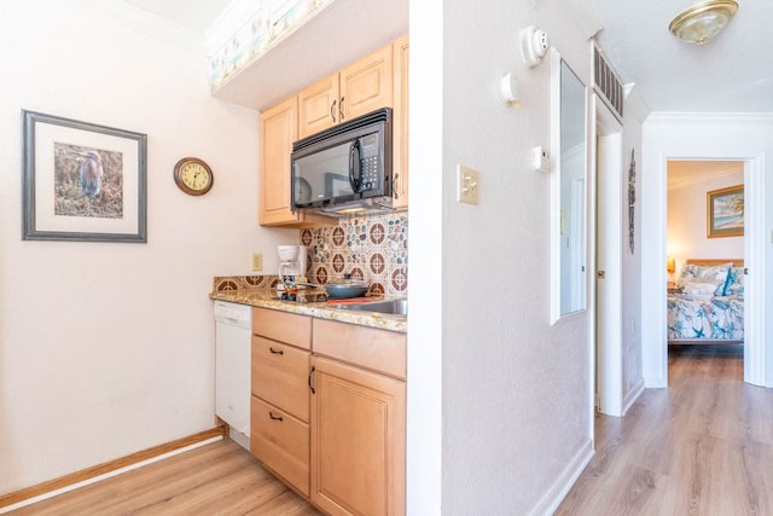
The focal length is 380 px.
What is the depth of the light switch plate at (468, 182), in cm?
112.2
